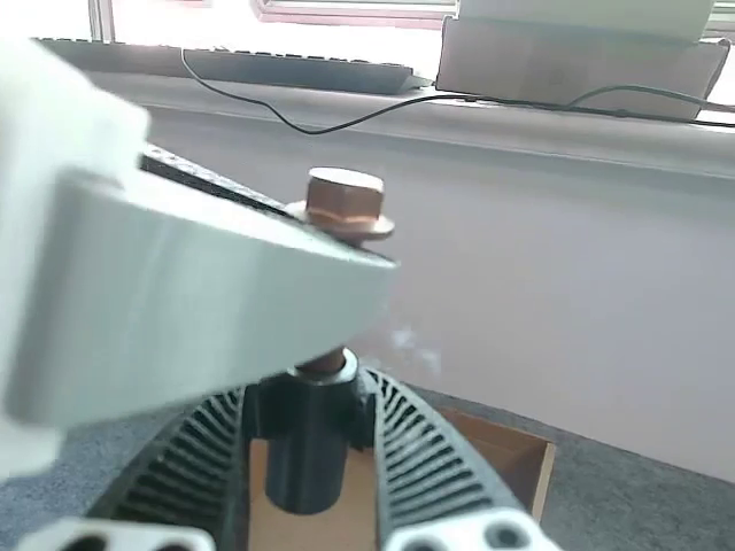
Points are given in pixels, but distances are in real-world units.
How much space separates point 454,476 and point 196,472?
42 mm

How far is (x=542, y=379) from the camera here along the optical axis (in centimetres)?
44.5

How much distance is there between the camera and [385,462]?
91 millimetres

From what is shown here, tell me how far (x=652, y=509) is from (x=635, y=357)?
0.116 m

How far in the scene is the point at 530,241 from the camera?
1.332 ft

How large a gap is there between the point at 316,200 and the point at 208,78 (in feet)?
1.350

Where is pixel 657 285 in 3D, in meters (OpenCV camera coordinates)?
(0.203, 0.007, 0.376)

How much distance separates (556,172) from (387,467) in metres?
0.334

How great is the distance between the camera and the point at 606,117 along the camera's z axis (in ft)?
1.061

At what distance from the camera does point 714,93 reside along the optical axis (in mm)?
317

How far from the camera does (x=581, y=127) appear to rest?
323mm

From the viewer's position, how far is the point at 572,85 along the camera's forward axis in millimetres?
331

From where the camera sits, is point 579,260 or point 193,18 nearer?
point 579,260

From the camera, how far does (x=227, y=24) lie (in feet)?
1.884

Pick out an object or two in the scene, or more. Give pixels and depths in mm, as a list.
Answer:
- black sleeve [303, 447]: 110 mm

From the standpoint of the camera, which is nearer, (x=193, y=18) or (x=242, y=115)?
(x=242, y=115)

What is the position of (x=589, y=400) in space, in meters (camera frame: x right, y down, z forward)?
(0.177, 0.103, 0.433)

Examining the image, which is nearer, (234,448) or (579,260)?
(234,448)
